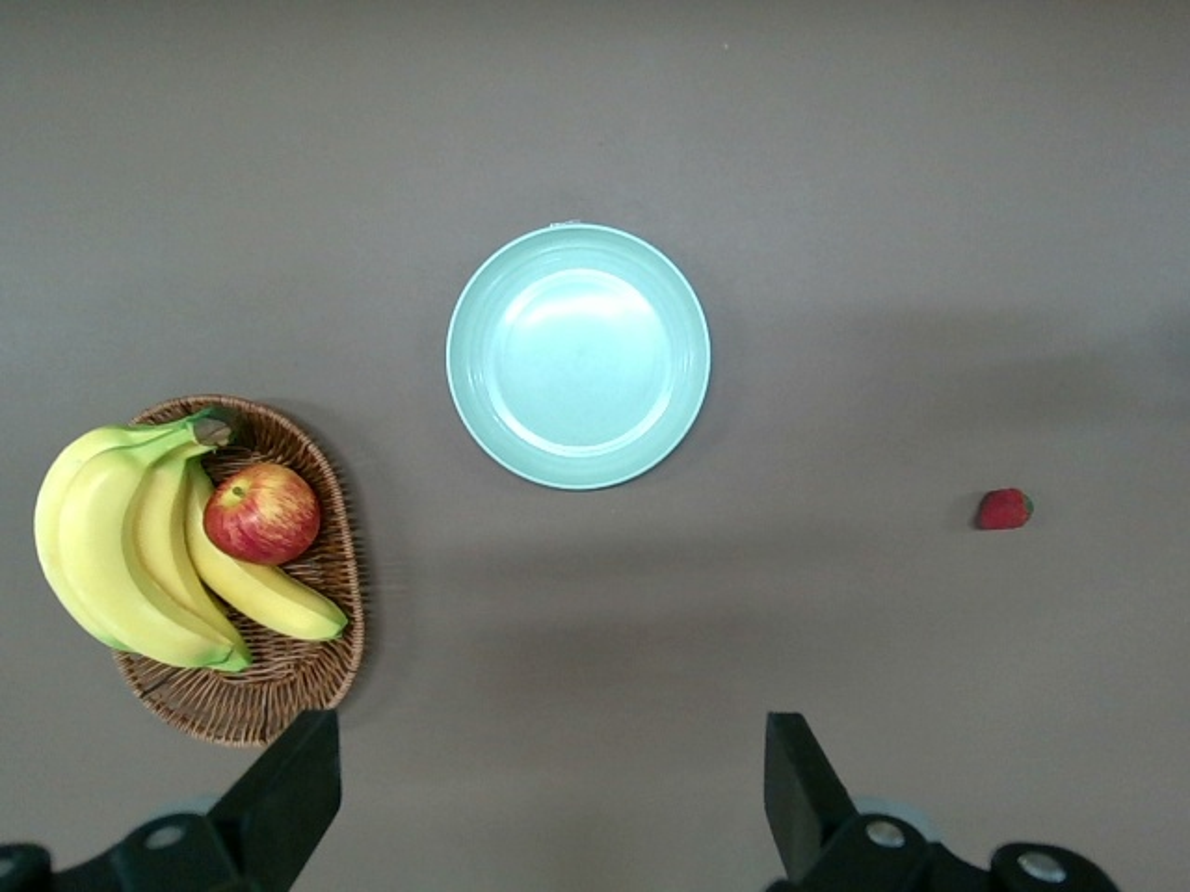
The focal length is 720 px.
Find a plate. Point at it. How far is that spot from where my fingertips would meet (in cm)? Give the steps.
Where the fingertips would meet: at (555, 726), depth ≈ 16.4 cm
Plate: at (577, 342), depth ≈ 55.8 cm
Forward = object depth − fingertip depth = 55.8 − 16.4 = 39.4 cm
Right of the fingertips ≈ -0.8 cm
Down from the fingertips ≈ -14.8 cm
Total distance = √(forward² + right² + down²) = √(39.4² + (-0.8)² + (-14.8)²) = 42.1 cm
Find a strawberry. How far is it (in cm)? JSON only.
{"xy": [1006, 510], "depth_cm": 54.2}
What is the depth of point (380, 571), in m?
0.584
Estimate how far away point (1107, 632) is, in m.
0.571
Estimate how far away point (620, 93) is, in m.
0.541
